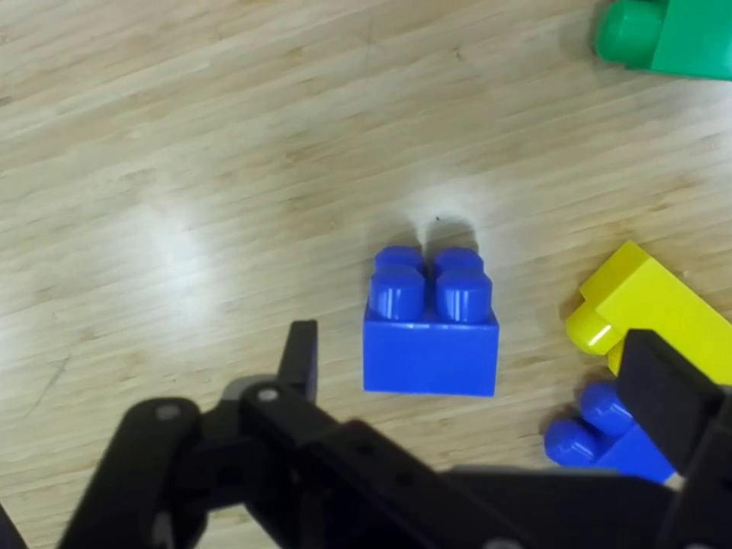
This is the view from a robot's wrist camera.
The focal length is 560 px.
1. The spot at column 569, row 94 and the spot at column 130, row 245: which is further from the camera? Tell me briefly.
The spot at column 130, row 245 is the farther one.
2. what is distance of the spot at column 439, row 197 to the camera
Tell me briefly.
29.9 cm.
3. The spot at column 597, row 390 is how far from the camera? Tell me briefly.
31.5 cm.
